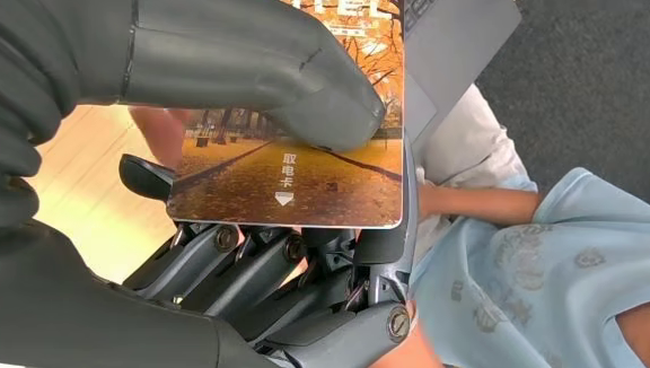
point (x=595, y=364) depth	55.7 cm
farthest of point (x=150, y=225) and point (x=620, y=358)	Point (x=620, y=358)
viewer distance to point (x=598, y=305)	58.8 cm
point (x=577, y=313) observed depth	59.7 cm
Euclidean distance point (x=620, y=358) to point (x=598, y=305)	7.1 cm
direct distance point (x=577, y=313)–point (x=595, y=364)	6.7 cm
